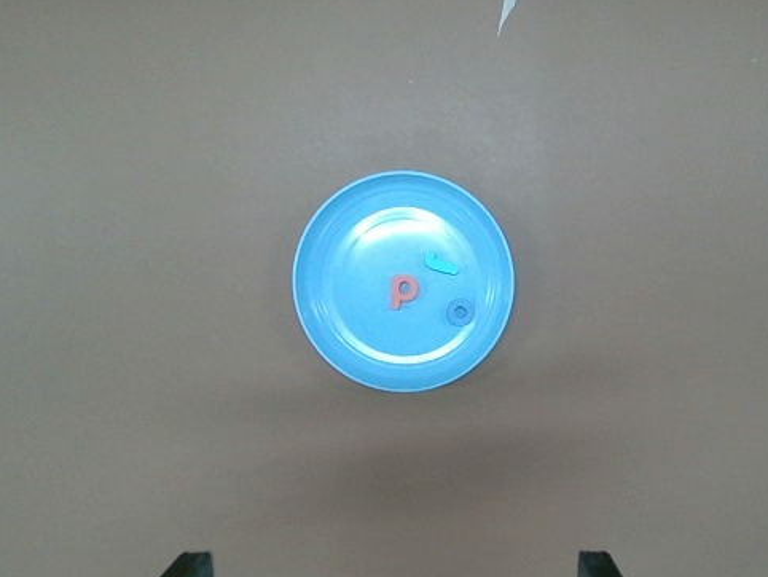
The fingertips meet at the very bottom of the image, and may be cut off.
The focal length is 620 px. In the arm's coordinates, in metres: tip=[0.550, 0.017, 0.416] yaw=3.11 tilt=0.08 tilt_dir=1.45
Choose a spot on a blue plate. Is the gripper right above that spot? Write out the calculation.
Blue plate: at (405, 262)
Going straight down, the gripper lands at: (428, 324)
Gap right in the image ≈ -0.020 m
Gap up in the image ≈ 0.056 m
Image right, in the arm's axes = (cos(yaw), sin(yaw)) = (cos(3.11), sin(3.11)) = (-1.000, 0.032)
Image up, in the arm's axes = (-sin(yaw), cos(yaw)) = (-0.032, -1.000)
Move = gap right · image right + gap up · image up = -0.020 · (-1.000, 0.032) + 0.056 · (-0.032, -1.000) = (0.018, -0.057) m
Goal = tip + move = (0.550, 0.017) + (0.018, -0.057) = (0.568, -0.040) m
Length of the move = √(0.018² + (-0.057)²) = 0.060 m
Lined up (within 0.02 m)? 0.060 ≥ 0.02, so no
